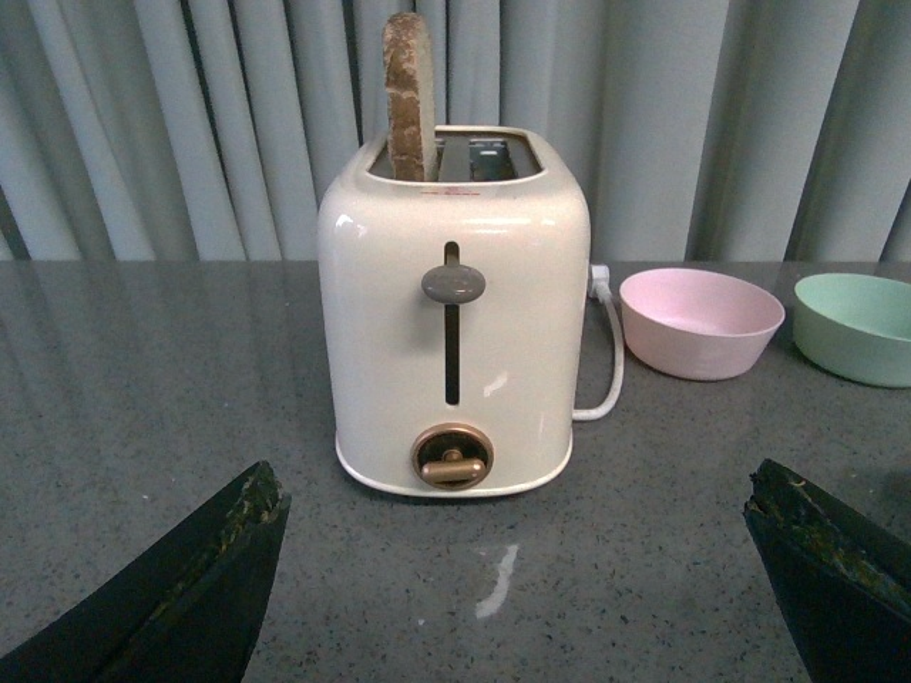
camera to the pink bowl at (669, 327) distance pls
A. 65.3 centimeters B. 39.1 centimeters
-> B
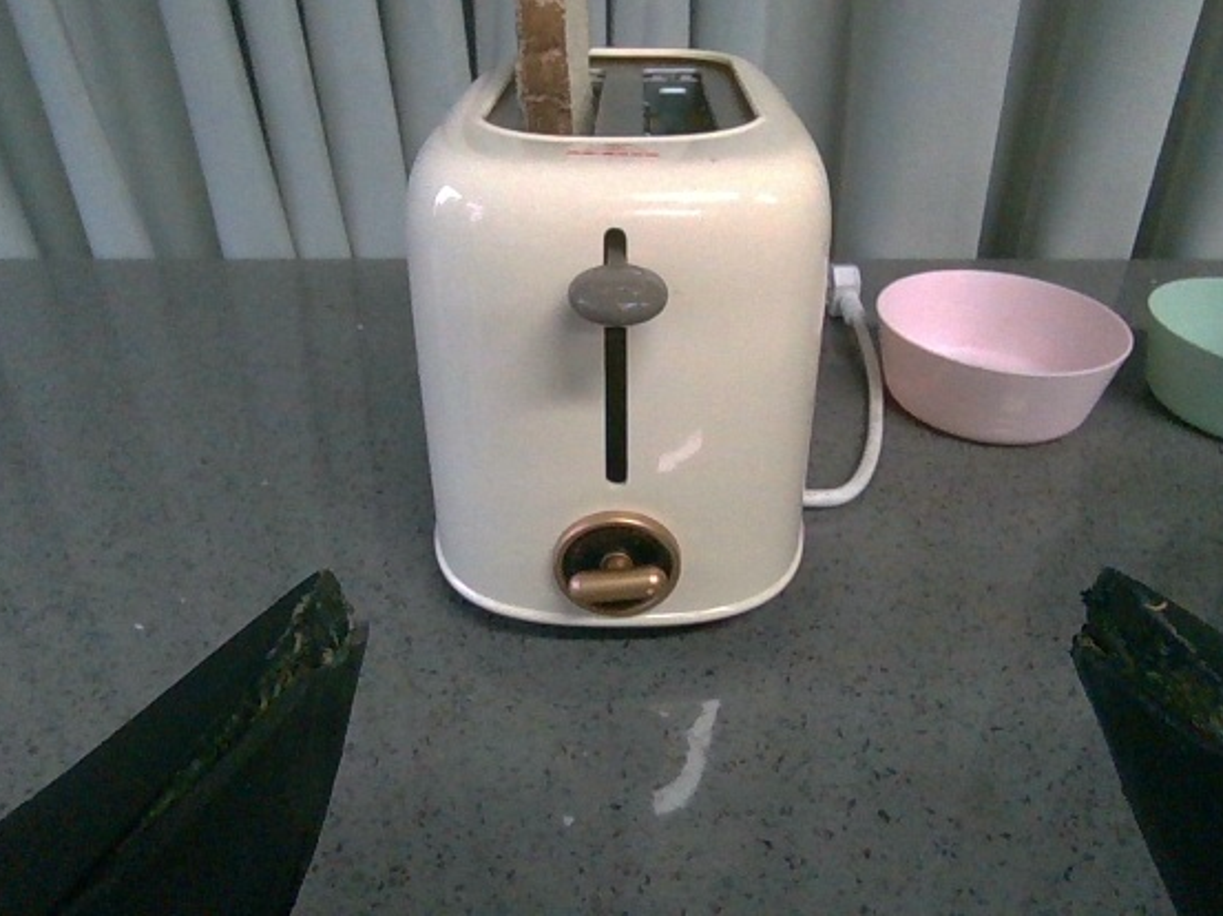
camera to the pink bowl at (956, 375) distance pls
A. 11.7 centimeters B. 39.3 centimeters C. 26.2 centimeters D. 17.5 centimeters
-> B
